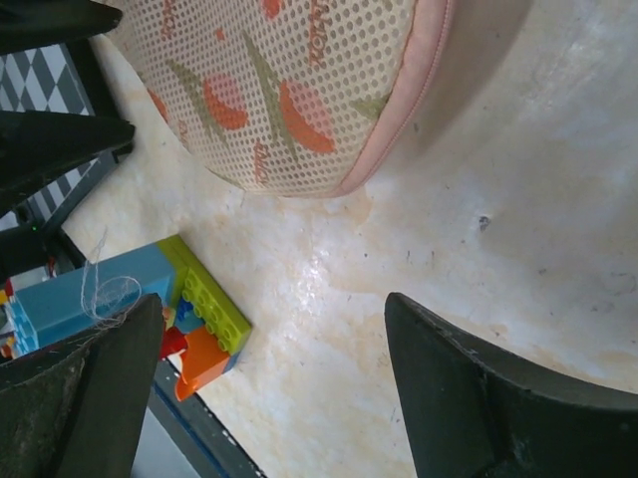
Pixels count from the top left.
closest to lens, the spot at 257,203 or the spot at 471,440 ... spot at 471,440
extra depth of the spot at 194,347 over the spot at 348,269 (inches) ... 3.4
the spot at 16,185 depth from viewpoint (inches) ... 7.7
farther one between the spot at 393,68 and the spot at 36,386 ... spot at 393,68
